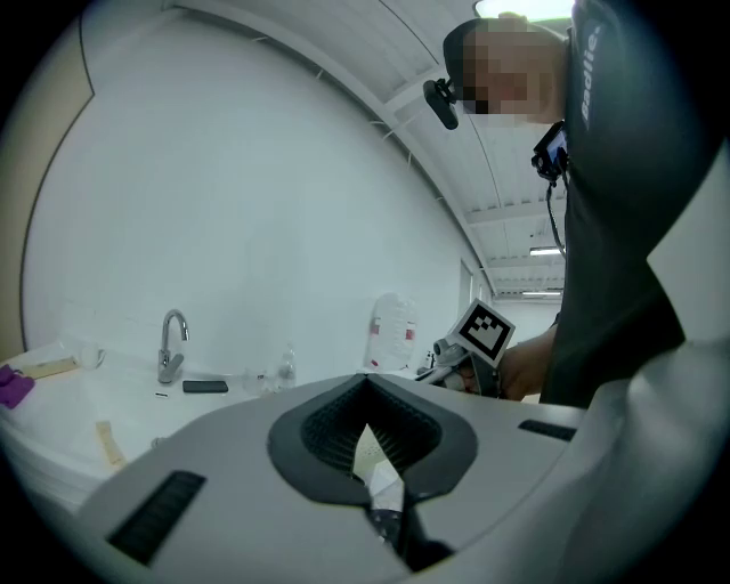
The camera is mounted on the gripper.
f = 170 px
Input: Estimate how far from the lens point x=489, y=252 is. Give it in m.
Output: Roughly 2.87 m.
Input: Camera-to-point x=418, y=237 range? Give it in m.
Output: Looks like 1.47 m.
Input: Tell me the distance from the viewpoint to point x=367, y=355. Give it in m.
Output: Its depth is about 1.01 m.
